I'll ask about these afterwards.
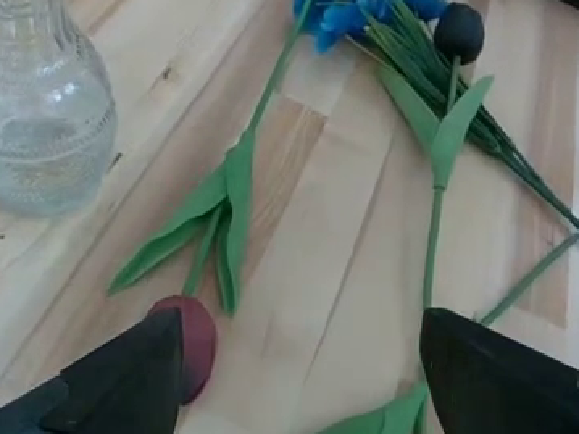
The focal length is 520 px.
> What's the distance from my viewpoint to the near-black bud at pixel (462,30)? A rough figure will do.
About 381 millimetres
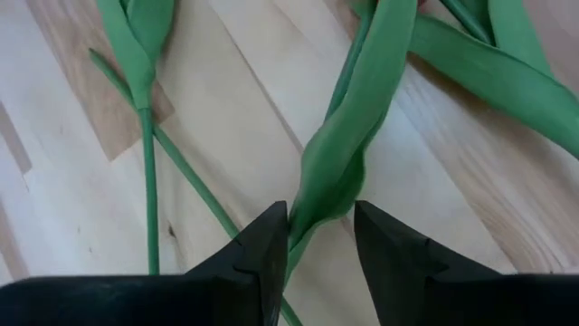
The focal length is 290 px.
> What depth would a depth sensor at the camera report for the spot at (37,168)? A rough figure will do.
About 172 millimetres
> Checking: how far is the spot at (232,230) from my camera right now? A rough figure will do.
About 136 millimetres
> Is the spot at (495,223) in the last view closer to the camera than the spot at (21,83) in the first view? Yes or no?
Yes
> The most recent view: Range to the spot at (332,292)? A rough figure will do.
About 127 millimetres
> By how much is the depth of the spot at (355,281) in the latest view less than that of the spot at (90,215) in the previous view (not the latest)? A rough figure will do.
136 millimetres
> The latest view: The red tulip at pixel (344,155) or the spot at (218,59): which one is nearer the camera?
The red tulip at pixel (344,155)
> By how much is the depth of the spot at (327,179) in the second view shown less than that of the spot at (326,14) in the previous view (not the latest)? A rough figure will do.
268 millimetres
